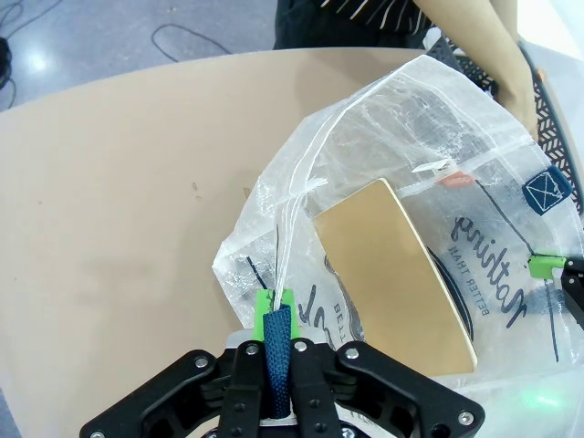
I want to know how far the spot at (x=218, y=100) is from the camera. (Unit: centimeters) 38 cm
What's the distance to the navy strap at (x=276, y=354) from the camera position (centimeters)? 11 cm
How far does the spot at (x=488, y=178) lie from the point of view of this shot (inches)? 7 in
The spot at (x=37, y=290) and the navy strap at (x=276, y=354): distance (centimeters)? 34 cm
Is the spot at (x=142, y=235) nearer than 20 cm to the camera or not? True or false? False
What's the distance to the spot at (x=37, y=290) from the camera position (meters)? 0.29 m
